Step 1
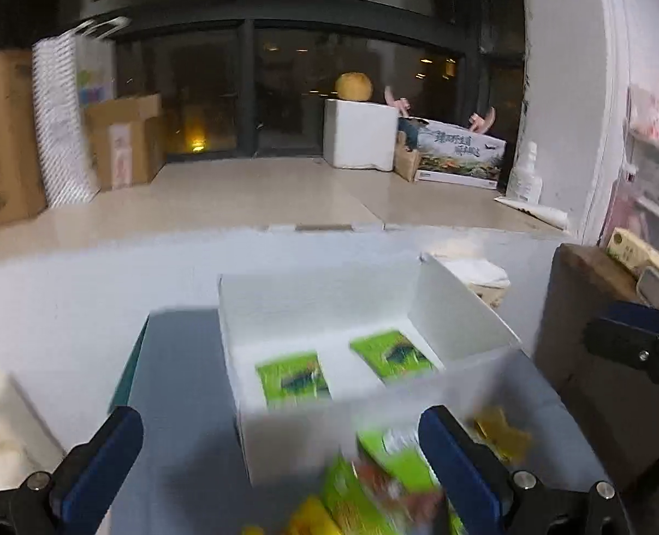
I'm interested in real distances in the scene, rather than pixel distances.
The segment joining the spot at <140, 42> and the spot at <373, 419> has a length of 40.8 inches.
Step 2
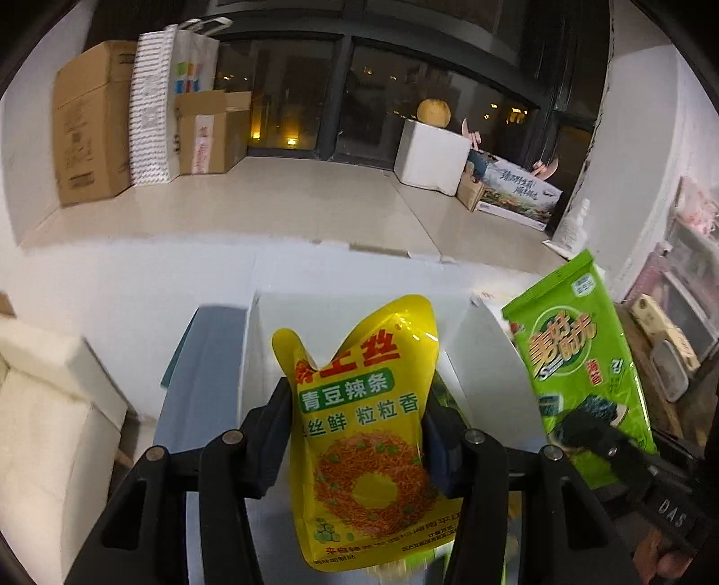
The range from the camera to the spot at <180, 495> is 2.4 inches.
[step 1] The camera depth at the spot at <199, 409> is 13.0 inches.
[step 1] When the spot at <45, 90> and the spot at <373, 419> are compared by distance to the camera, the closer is the spot at <373, 419>.
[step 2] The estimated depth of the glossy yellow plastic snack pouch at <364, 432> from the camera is 3.6 inches.
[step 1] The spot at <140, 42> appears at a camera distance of 26.6 inches.
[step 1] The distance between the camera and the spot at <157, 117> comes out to 28.4 inches.
